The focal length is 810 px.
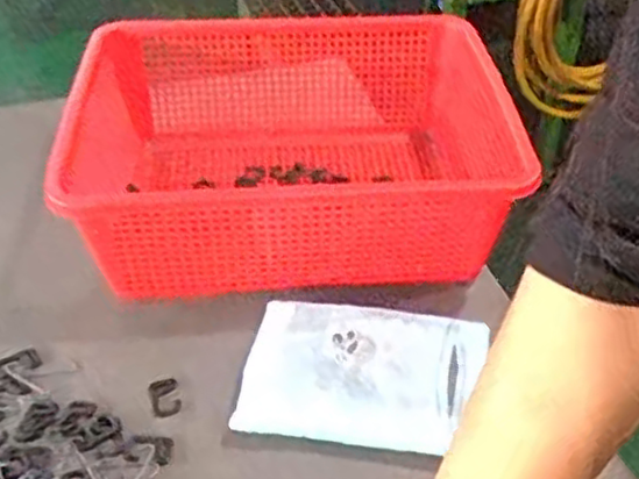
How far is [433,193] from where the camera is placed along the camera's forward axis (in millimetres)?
562

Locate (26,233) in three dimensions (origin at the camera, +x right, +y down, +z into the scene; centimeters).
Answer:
(-24.8, -0.5, 69.3)

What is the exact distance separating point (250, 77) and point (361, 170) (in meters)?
0.14

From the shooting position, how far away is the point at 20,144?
2.611 ft

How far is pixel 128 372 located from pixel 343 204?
19.2 centimetres

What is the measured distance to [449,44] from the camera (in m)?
0.78

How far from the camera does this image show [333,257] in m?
0.61

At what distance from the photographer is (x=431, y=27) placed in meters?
0.78

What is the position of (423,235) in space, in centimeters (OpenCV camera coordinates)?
(7.7, -0.3, 59.7)

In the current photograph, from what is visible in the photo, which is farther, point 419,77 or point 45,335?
point 419,77

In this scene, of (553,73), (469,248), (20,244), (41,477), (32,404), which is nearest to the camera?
(41,477)

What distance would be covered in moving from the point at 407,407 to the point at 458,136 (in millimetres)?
332

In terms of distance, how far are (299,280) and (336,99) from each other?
24.7 cm

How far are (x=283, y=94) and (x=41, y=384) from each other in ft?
1.21

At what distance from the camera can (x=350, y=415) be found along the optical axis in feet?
1.70

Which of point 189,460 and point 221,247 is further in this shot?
point 221,247

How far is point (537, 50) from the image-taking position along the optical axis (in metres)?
1.54

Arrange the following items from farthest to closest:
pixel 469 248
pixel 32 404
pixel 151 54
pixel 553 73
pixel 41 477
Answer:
pixel 553 73
pixel 151 54
pixel 469 248
pixel 32 404
pixel 41 477

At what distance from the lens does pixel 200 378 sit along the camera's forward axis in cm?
56.7

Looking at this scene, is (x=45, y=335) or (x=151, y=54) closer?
(x=45, y=335)

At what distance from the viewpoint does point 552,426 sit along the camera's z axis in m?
0.33

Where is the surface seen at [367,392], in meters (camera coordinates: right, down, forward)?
(0.031, 0.100, 0.527)

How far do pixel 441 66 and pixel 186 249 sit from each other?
33.7 cm
